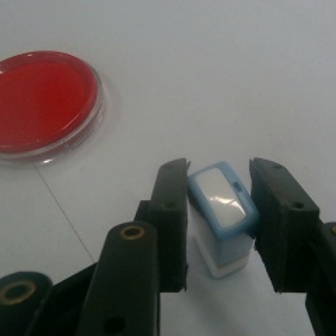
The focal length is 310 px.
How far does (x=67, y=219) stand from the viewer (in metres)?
0.153

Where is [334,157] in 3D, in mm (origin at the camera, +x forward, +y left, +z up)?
(158, -90, 6)

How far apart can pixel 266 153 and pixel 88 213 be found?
0.322 ft

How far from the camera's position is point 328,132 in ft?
0.547

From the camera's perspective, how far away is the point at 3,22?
24.4cm

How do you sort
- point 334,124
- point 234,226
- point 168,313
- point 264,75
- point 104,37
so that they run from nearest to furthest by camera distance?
point 234,226, point 168,313, point 334,124, point 264,75, point 104,37

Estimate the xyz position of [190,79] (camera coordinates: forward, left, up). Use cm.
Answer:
(19.7, -1.5, 5.8)

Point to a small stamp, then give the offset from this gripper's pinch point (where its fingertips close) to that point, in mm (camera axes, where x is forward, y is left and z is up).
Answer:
(219, 213), offset (-31, 4, -6)

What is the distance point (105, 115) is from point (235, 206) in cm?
12.9

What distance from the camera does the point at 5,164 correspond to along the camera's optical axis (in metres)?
0.173

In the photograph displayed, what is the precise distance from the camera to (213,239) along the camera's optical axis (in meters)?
0.080

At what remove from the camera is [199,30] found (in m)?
0.223

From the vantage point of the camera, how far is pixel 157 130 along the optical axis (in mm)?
177

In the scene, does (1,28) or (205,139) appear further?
(1,28)

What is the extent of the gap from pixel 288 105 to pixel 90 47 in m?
0.144

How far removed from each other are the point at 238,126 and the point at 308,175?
4.7cm

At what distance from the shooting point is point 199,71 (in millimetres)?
200

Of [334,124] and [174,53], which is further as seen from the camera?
[174,53]
